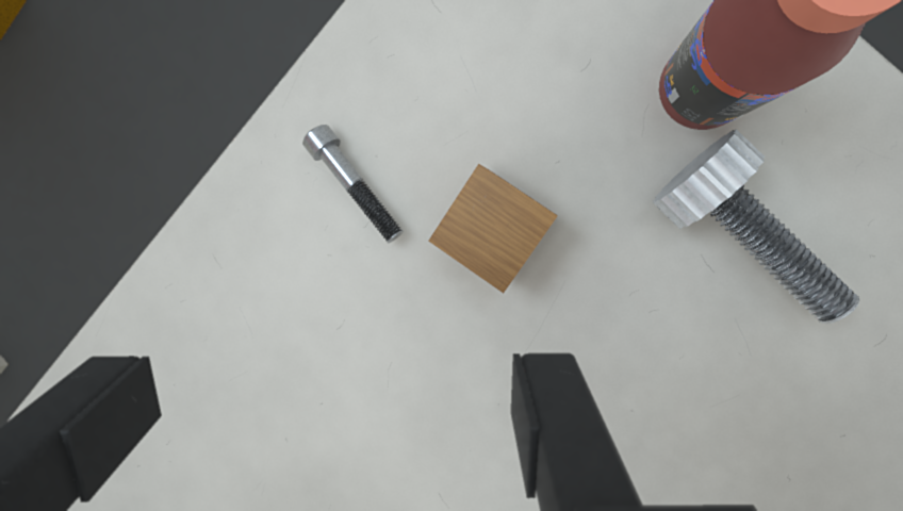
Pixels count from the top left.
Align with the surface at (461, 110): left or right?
right
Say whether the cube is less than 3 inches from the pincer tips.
no
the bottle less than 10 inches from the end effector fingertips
yes
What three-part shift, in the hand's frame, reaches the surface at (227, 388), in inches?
4.7 inches left, 5.2 inches down, 8.1 inches forward
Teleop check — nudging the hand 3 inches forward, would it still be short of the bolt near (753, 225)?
yes
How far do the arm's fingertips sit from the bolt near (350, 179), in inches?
about 8.1 inches
